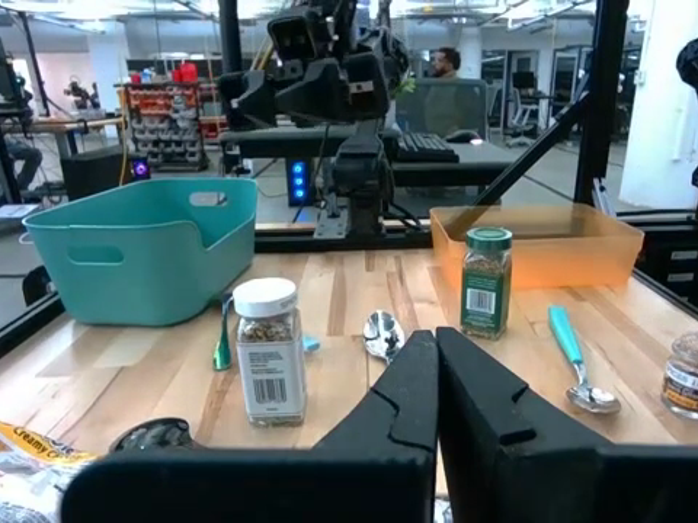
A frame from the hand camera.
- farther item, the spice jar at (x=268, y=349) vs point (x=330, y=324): Point (x=330, y=324).
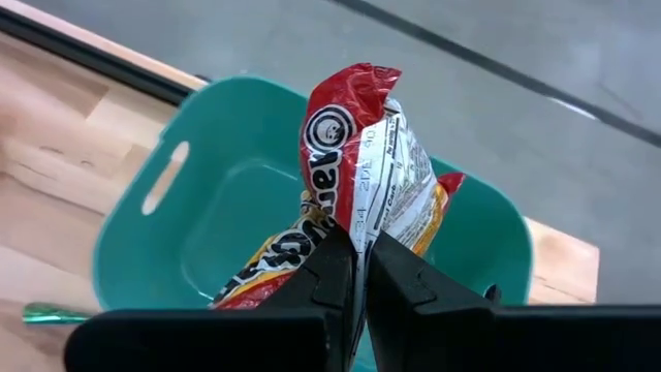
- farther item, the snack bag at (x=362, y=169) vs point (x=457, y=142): Point (x=457, y=142).
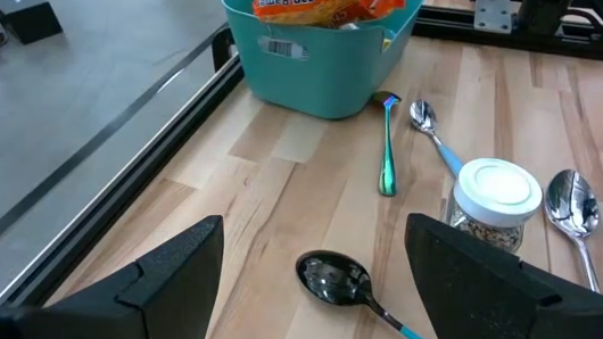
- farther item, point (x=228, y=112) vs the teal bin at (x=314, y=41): Point (x=228, y=112).
